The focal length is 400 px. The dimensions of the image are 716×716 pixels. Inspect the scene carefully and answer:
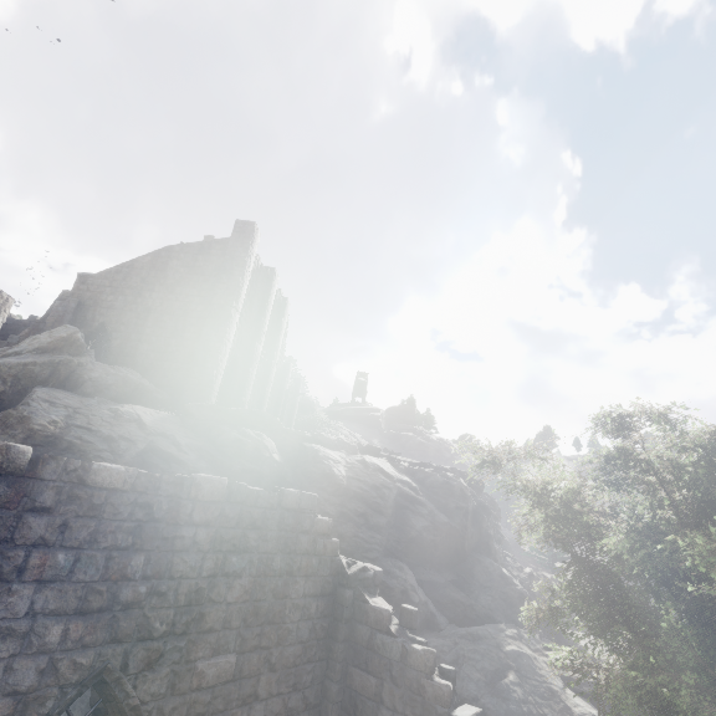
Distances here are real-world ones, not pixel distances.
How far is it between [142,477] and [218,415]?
11.9m

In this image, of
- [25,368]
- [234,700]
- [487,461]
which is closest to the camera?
[234,700]

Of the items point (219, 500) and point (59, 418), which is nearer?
point (219, 500)

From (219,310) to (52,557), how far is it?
18902 mm

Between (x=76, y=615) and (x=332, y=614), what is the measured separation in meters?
5.51

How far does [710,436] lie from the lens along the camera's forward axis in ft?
29.8

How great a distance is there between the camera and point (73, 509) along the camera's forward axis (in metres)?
5.72

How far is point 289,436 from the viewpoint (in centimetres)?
1944

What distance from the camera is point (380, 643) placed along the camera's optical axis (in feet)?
28.2

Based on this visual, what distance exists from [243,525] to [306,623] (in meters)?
2.91

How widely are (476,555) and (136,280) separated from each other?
1000 inches

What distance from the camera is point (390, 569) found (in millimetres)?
15905

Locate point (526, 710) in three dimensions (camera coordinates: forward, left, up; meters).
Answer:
(14.07, -5.89, -12.37)

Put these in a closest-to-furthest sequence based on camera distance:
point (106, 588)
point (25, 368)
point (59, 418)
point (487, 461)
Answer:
1. point (106, 588)
2. point (487, 461)
3. point (59, 418)
4. point (25, 368)

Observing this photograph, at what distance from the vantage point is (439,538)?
62.3 ft

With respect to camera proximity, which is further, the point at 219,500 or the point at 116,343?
the point at 116,343

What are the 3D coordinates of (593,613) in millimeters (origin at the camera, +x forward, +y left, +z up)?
(10330, -6060, -6592)

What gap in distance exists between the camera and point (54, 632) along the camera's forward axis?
540 cm

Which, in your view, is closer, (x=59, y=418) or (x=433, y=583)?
(x=59, y=418)

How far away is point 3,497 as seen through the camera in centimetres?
515

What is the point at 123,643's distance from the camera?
597 centimetres

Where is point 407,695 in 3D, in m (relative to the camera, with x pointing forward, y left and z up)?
(7.91, -0.96, -6.67)

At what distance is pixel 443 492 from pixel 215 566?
1535 cm
